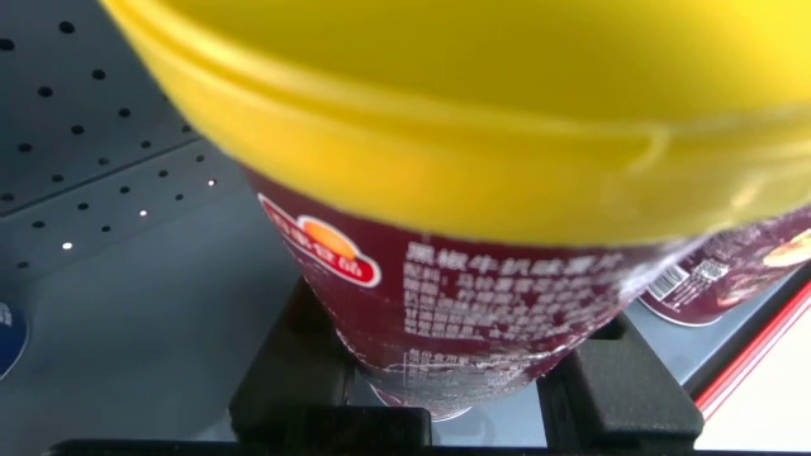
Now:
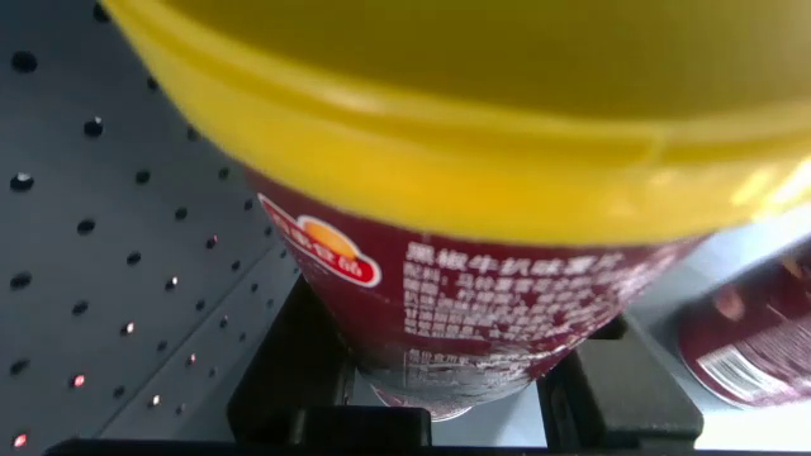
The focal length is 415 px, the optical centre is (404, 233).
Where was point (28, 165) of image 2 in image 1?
out of view
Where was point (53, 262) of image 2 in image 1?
out of view
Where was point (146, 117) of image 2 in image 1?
out of view
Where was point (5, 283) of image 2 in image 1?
out of view
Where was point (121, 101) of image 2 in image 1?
out of view
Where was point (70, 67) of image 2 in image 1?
out of view
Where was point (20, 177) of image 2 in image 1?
out of view
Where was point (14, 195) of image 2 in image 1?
out of view
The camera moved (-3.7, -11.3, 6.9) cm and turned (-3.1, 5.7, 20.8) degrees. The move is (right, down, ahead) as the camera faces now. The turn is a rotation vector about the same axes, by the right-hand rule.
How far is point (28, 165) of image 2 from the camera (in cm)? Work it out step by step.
In image 1: out of view, so can't triangulate
Depth ~ 12.2 cm
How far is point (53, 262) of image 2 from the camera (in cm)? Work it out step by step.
In image 1: out of view, so can't triangulate
Depth ~ 13.8 cm
